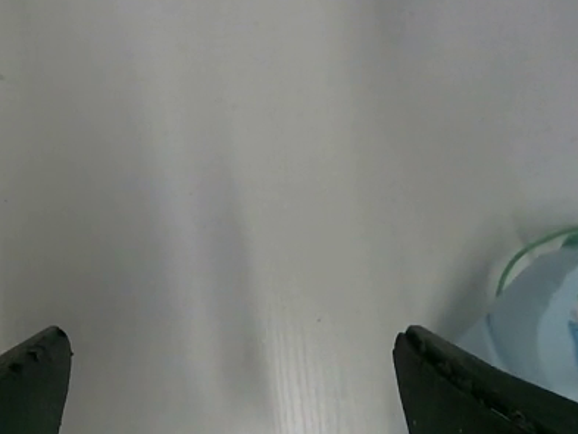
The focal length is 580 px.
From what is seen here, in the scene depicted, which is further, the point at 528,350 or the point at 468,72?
the point at 468,72

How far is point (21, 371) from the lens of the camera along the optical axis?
107 mm

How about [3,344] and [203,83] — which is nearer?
[3,344]

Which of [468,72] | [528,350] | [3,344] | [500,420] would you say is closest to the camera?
[500,420]

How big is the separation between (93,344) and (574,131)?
341 mm

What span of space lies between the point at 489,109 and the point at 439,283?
12.3 centimetres

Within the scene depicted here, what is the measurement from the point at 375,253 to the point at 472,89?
5.23 inches

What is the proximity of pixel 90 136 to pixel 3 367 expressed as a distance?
271mm

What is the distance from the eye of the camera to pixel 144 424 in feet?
1.056

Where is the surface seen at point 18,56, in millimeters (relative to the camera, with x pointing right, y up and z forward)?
(-173, 103, 362)

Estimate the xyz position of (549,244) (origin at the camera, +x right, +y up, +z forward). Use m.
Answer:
(0.166, -0.018, 0.383)

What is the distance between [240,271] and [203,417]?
89 mm

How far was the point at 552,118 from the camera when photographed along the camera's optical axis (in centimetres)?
40.5

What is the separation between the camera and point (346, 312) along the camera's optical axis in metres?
0.354

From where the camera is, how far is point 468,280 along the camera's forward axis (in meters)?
0.370

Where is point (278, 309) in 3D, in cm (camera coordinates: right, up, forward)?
(-0.7, -5.6, 34.8)

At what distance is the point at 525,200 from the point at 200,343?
228 millimetres

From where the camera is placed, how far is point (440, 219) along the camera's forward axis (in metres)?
0.377

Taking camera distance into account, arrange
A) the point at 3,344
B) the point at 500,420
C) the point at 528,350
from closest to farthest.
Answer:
the point at 500,420 < the point at 528,350 < the point at 3,344

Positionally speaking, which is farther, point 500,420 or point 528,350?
point 528,350

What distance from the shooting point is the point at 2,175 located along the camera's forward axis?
343 millimetres

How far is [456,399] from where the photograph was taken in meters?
0.109

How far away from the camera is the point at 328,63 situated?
15.38 inches
